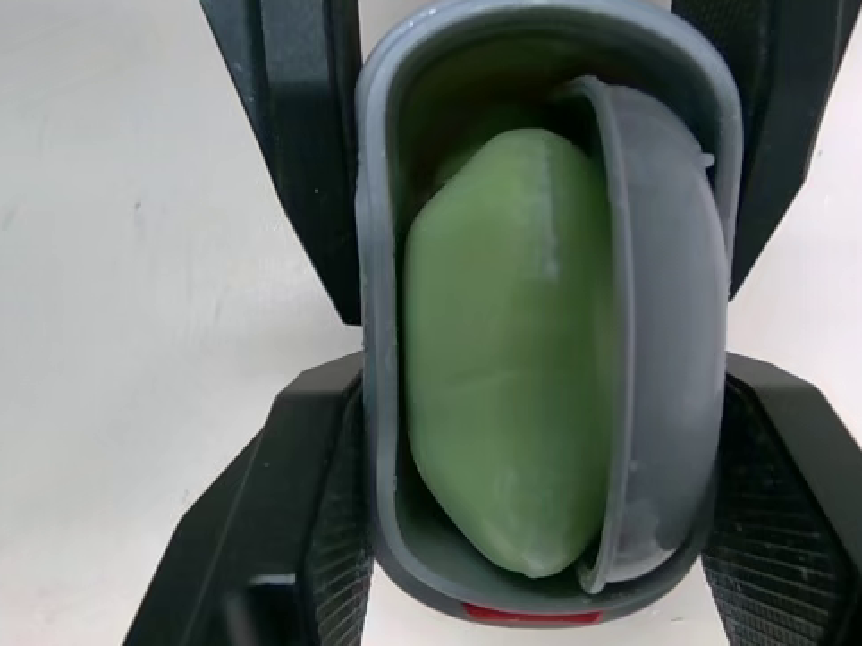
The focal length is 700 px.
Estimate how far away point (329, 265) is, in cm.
7.3
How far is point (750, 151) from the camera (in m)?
0.073
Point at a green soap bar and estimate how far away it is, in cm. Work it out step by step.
Position in the image: (510, 297)
Edge pixels: (508, 133), (508, 568)
Size in pixels = 568 - 133 = 435 px
Actual size ≈ 4.3 cm
Depth = focal length * actual size / size in pixels = 700 * 4.3 / 435 = 6.9 cm
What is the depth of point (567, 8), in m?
0.068
